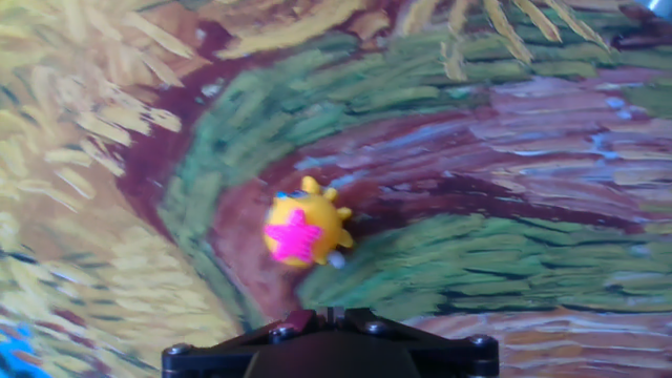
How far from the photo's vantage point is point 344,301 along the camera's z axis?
0.329 metres

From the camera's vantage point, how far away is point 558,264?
12.54 inches

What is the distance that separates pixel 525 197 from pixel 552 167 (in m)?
0.027

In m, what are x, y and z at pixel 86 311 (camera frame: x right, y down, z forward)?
(-0.181, 0.091, 0.341)

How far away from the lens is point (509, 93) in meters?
0.319

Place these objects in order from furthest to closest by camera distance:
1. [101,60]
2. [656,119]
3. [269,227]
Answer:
[101,60] > [656,119] > [269,227]

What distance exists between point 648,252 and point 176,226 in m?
0.320

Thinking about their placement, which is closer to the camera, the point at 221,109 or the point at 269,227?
the point at 269,227

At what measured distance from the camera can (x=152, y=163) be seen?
337mm

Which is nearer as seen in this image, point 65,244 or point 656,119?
point 656,119

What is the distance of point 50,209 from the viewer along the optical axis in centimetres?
34.2

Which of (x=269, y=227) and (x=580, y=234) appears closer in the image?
(x=269, y=227)

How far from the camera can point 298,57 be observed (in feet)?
1.080

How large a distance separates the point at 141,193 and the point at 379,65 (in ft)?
0.624

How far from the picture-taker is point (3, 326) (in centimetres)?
34.5

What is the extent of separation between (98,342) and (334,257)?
0.622 feet

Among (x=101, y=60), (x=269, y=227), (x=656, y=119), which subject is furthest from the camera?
(x=101, y=60)

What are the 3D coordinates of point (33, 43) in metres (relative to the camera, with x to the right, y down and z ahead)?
(-0.221, -0.102, 0.342)

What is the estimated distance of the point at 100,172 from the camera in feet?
1.114

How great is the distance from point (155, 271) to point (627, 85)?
345 millimetres

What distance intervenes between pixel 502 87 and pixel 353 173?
0.379 feet

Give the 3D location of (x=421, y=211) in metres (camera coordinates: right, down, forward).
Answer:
(0.056, 0.018, 0.324)

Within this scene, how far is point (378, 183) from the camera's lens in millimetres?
326
